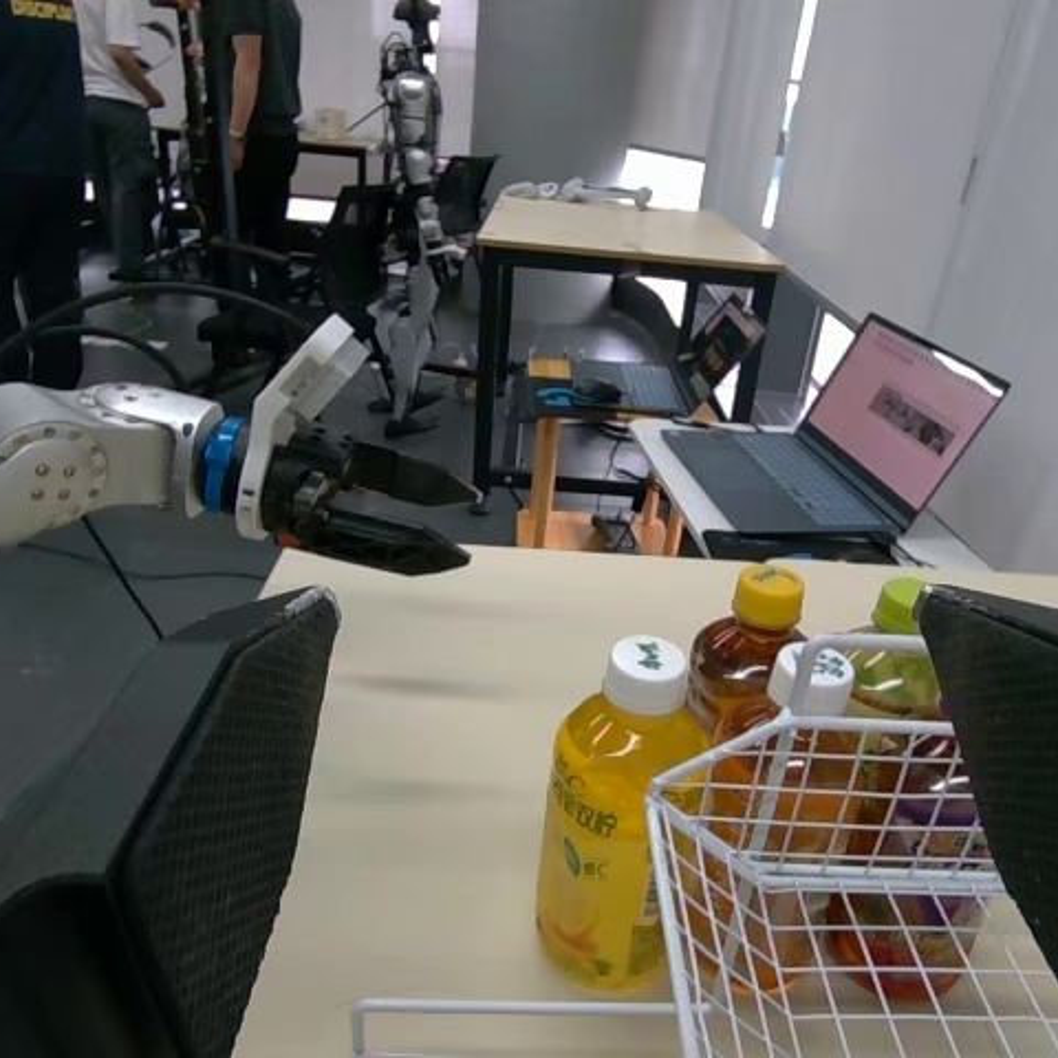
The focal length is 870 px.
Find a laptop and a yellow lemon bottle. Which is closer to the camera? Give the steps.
Laptop: pixel (904, 406), depth ≈ 111.7 cm
Yellow lemon bottle: pixel (631, 732), depth ≈ 32.3 cm
Depths: 32.3 < 111.7
Closer to the camera: yellow lemon bottle
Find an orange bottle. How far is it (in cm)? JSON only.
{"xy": [732, 651], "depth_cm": 38.6}
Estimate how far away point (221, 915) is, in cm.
7.0
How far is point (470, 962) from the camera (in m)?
0.374
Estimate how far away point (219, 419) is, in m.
0.422
